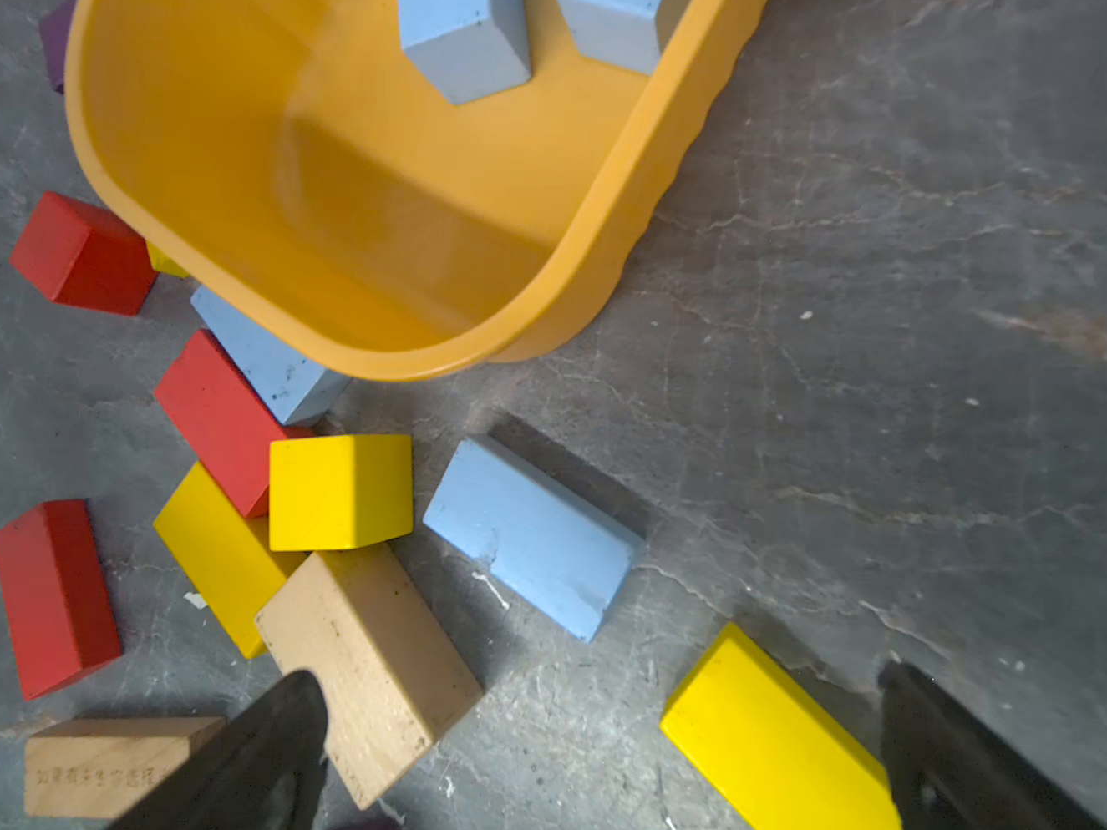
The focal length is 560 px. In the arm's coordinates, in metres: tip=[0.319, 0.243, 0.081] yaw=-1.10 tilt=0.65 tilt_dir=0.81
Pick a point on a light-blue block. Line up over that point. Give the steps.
Light-blue block: at (503, 511)
Going straight down, the gripper lands at: (661, 597)
Gap right in the picture ~ -0.044 m
Gap up in the picture ~ 0.022 m
Picture right, in the arm's axes = (cos(yaw), sin(yaw)) = (cos(-1.10), sin(-1.10)) = (0.454, -0.891)
Picture up, in the arm's axes = (-sin(yaw), cos(yaw)) = (0.891, 0.454)
Move = gap right * picture right + gap up * picture up = -0.044 * (0.454, -0.891) + 0.022 * (0.891, 0.454) = (0.000, 0.049) m
New position = tip + move = (0.319, 0.243) + (0.000, 0.049) = (0.319, 0.292) m
Length of the move = sqrt(0.000**2 + 0.049**2) = 0.049 m
Lined up to begin with (within 0.02 m)? 0.049 >= 0.02, so no
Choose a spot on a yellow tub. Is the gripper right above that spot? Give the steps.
Yellow tub: at (419, 233)
Going straight down, the gripper lands at: (661, 597)
Gap right in the picture ~ -0.081 m
Gap up in the picture ~ 0.107 m
Picture right, in the arm's axes = (cos(yaw), sin(yaw)) = (cos(-1.10), sin(-1.10)) = (0.454, -0.891)
Picture up, in the arm's axes = (-sin(yaw), cos(yaw)) = (0.891, 0.454)
Move = gap right * picture right + gap up * picture up = -0.081 * (0.454, -0.891) + 0.107 * (0.891, 0.454) = (0.059, 0.121) m
New position = tip + move = (0.319, 0.243) + (0.059, 0.121) = (0.378, 0.364) m
Length of the move = sqrt(0.059**2 + 0.121**2) = 0.135 m
Lined up (within 0.02 m)? 0.135 >= 0.02, so no
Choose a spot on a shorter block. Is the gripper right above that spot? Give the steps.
Shorter block: at (347, 622)
Going straight down, the gripper lands at: (661, 597)
Gap right in the picture ~ -0.083 m
Gap up in the picture ~ -0.005 m
Picture right, in the arm's axes = (cos(yaw), sin(yaw)) = (cos(-1.10), sin(-1.10)) = (0.454, -0.891)
Picture up, in the arm's axes = (-sin(yaw), cos(yaw)) = (0.891, 0.454)
Move = gap right * picture right + gap up * picture up = -0.083 * (0.454, -0.891) + (-0.005) * (0.891, 0.454) = (-0.042, 0.072) m
New position = tip + move = (0.319, 0.243) + (-0.042, 0.072) = (0.277, 0.315) m
Length of the move = sqrt((-0.042)**2 + 0.072**2) = 0.083 m
Lined up (within 0.02 m)? 0.083 >= 0.02, so no
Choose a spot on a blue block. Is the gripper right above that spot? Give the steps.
Blue block: at (297, 386)
Going straight down, the gripper lands at: (661, 597)
Gap right in the picture ~ -0.118 m
Gap up in the picture ~ 0.058 m
Picture right, in the arm's axes = (cos(yaw), sin(yaw)) = (cos(-1.10), sin(-1.10)) = (0.454, -0.891)
Picture up, in the arm's axes = (-sin(yaw), cos(yaw)) = (0.891, 0.454)
Move = gap right * picture right + gap up * picture up = -0.118 * (0.454, -0.891) + 0.058 * (0.891, 0.454) = (-0.002, 0.131) m
New position = tip + move = (0.319, 0.243) + (-0.002, 0.131) = (0.317, 0.374) m
Length of the move = sqrt((-0.002)**2 + 0.131**2) = 0.131 m
Lined up (within 0.02 m)? 0.131 >= 0.02, so no
